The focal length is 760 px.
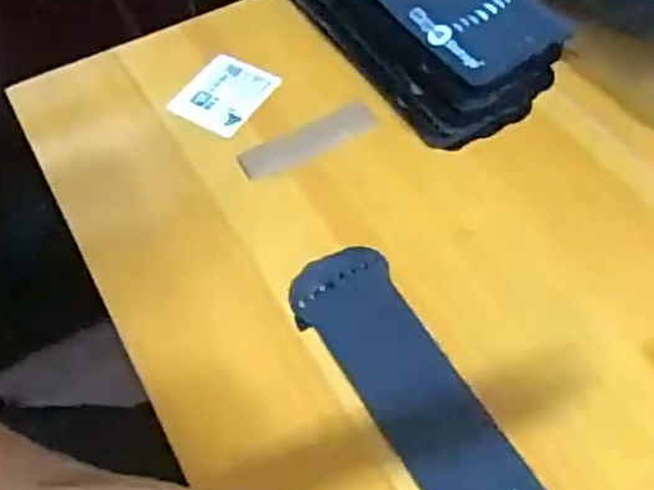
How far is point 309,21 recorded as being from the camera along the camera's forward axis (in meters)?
0.513

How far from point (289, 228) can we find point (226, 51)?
0.155m

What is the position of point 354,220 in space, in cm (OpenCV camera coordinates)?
(1.5, -1.4, 41.6)

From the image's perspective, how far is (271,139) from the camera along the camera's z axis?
1.492 feet

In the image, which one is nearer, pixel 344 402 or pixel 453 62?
pixel 344 402

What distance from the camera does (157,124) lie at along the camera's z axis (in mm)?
468

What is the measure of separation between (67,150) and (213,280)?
13.7 centimetres

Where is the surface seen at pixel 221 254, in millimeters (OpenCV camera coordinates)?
(-58, 4, 415)

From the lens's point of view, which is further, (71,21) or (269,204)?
(71,21)

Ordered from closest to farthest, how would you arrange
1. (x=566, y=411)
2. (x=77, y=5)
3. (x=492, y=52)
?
(x=566, y=411)
(x=492, y=52)
(x=77, y=5)

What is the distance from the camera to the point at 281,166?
17.41 inches

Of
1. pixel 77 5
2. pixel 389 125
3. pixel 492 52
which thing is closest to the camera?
pixel 492 52

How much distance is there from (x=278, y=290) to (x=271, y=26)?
0.691 feet

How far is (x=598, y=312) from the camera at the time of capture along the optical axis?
39.3 cm

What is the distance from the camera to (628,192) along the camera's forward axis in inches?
17.42

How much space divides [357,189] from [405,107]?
0.069 m

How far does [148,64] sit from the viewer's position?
1.614 feet

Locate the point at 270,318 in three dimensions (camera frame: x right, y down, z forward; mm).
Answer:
(-29, 36, 390)

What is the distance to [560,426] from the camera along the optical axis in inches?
13.98

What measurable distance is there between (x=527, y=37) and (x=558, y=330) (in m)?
0.154

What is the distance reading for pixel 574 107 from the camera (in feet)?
1.542

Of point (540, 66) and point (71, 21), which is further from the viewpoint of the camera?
point (71, 21)

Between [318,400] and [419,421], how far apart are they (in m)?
0.047
